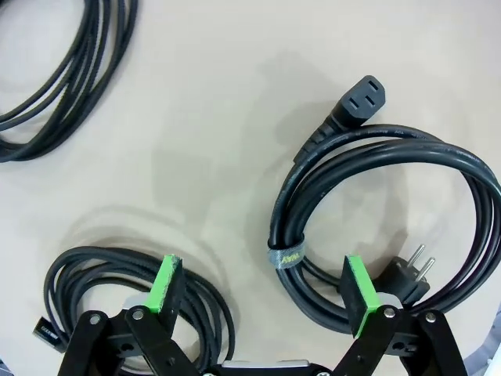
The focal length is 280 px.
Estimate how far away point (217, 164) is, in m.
0.15
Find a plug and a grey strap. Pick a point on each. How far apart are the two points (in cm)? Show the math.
Plug: pixel (401, 280), depth: about 15.8 cm
Grey strap: pixel (284, 258), depth: about 14.9 cm
Difference across the image: about 8.0 cm
Depth difference = 15.8 - 14.9 = 0.9 cm
Straight-line distance = sqrt(difference across the image^2 + depth difference^2) = sqrt(8.0^2 + 0.9^2) = 8.1 cm
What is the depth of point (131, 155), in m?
0.15
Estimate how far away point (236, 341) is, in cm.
19.0
